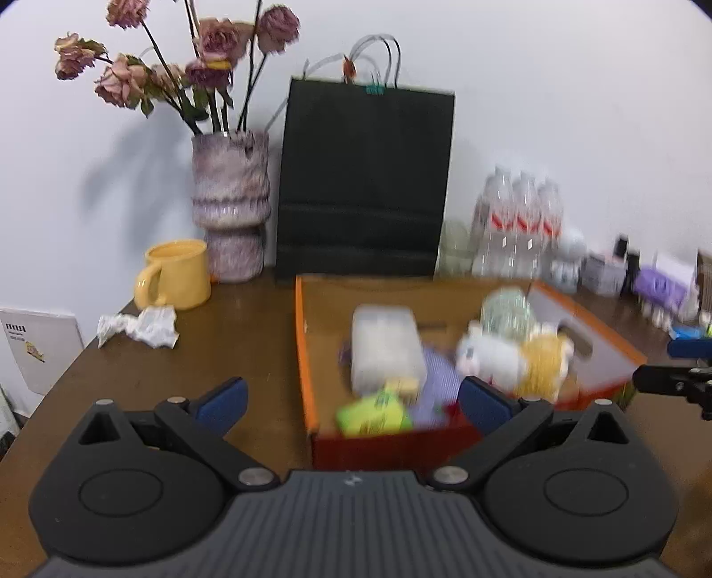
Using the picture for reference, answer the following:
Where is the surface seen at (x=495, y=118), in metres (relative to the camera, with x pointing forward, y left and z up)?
(0.538, -0.276, 0.350)

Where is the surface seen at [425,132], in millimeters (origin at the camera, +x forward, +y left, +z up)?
(444, -106, 247)

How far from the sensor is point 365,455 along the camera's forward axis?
0.178 meters

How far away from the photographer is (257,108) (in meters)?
0.503

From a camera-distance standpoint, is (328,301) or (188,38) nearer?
(328,301)

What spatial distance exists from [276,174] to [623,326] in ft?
2.296

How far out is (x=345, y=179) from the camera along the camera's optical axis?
18.53 inches

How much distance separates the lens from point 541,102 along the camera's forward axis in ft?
1.707

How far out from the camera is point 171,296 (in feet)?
1.337

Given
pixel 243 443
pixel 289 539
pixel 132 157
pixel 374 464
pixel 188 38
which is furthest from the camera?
pixel 132 157

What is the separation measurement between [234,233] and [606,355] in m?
0.537

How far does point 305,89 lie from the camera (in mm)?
414

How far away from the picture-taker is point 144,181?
534mm

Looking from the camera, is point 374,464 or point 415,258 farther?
point 415,258

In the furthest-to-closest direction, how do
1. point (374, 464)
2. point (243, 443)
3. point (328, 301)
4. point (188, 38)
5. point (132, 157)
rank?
point (132, 157) → point (188, 38) → point (328, 301) → point (243, 443) → point (374, 464)

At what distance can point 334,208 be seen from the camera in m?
0.486

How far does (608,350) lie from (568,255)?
15.25 inches

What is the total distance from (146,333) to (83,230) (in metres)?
0.462

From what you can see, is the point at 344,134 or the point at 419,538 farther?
the point at 344,134

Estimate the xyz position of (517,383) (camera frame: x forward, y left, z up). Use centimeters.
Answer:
(27.5, -15.2, -7.9)

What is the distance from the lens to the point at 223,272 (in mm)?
510

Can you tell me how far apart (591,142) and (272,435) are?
0.829 meters

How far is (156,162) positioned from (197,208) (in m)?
0.197
